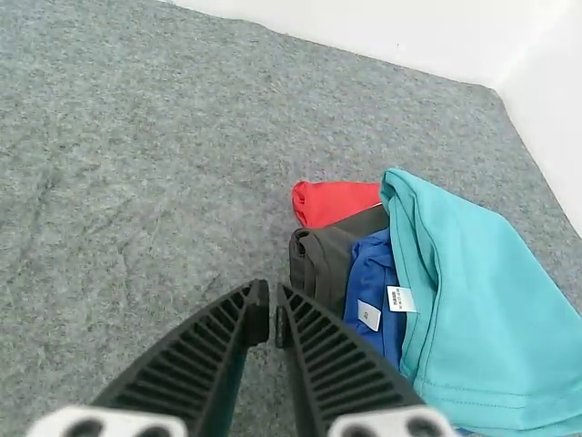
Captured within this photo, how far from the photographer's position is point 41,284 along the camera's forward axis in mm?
258

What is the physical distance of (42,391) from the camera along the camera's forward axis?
0.228m

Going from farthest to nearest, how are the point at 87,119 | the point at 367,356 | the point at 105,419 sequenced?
1. the point at 87,119
2. the point at 367,356
3. the point at 105,419

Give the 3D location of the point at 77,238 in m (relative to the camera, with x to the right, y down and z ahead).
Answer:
(-0.151, 0.014, 0.281)

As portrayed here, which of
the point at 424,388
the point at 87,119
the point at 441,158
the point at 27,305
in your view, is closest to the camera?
the point at 424,388

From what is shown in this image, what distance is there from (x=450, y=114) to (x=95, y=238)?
1.449ft

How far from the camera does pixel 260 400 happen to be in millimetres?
264

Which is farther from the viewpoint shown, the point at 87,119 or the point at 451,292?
the point at 87,119

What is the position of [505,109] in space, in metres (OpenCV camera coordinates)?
(0.294, -0.156, 0.589)

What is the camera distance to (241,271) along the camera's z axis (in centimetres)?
30.8

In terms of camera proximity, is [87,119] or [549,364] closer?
[549,364]

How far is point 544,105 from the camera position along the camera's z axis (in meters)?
0.570

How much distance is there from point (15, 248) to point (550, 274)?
46.8 cm

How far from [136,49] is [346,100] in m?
0.225

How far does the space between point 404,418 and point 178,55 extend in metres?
0.421

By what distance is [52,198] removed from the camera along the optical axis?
0.290m

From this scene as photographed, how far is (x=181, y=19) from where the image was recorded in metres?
0.449

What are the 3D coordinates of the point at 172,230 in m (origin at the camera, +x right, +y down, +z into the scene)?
(-0.096, 0.009, 0.308)

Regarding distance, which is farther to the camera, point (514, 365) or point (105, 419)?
point (514, 365)

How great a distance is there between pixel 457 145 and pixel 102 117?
1.271ft

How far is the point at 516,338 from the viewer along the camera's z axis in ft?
0.759

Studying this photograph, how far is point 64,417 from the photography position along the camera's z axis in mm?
70

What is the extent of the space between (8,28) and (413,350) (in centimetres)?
42.4
